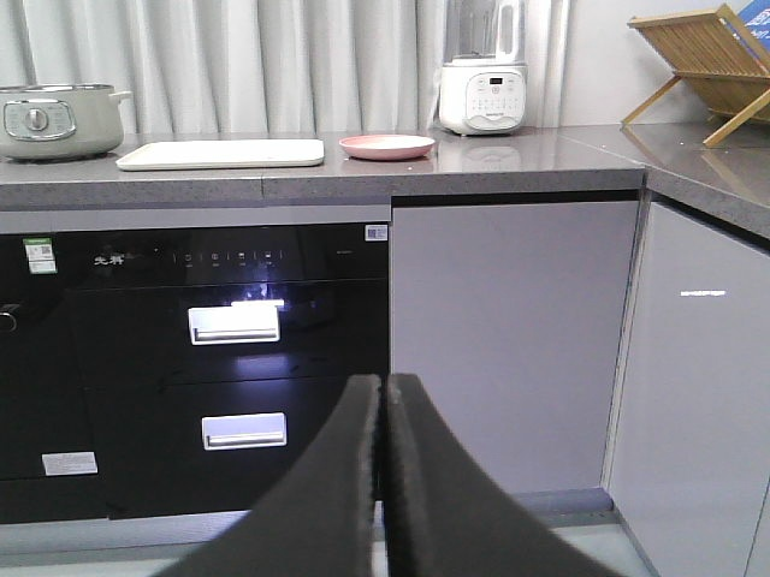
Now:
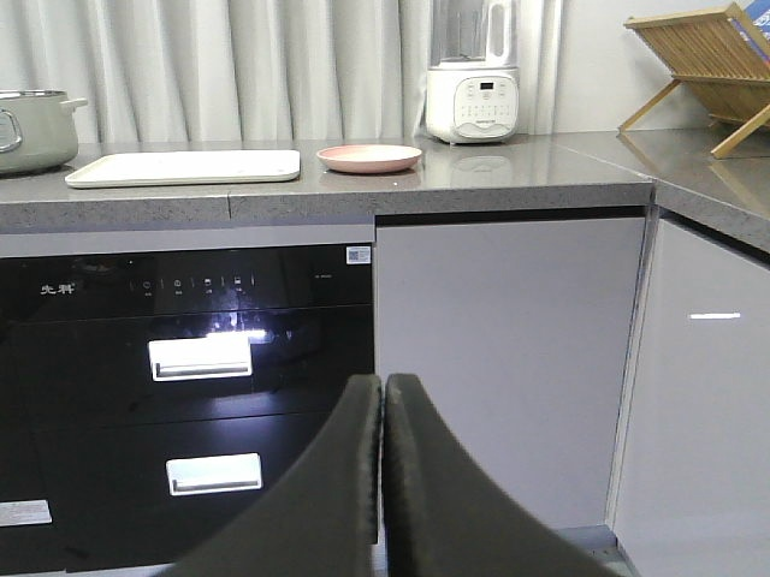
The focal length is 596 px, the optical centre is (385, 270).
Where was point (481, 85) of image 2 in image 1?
[491, 80]
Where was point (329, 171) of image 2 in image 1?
[349, 158]
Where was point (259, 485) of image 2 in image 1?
[284, 442]
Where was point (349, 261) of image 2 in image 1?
[368, 238]
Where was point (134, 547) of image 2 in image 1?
[170, 498]
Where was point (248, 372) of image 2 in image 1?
[276, 337]
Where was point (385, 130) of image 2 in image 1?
[401, 122]
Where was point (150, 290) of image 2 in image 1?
[191, 262]
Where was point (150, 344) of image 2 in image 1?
[190, 311]
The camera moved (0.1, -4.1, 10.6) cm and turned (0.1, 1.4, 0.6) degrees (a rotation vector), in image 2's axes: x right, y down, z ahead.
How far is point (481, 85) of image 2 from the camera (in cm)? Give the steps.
Match in image 1: (491, 80)
Lens distortion: small
Without the rotation = (491, 80) rotated by (-0.1, -1.4, -0.6) degrees = (474, 81)
Parallax in x = 474 - 481 = -7 px, too small to triangulate
Estimated depth ≈ 131.4 cm
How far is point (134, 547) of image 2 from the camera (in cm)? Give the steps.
Match in image 1: (170, 498)
Lens distortion: small
Without the rotation = (170, 498) rotated by (-0.1, -1.4, -0.6) degrees = (156, 504)
Parallax in y = 504 - 547 = -43 px
Pixels from centre = 504 - 270 = 234 px
Depth = (focal length × move down - pixels from centre × move ahead) / parallax = (596 × (-4.1) - 234 × 10.6) / (-43) = (-2443.6 - 2480.4) / (-43) = -4924 / (-43) = 114.5 cm
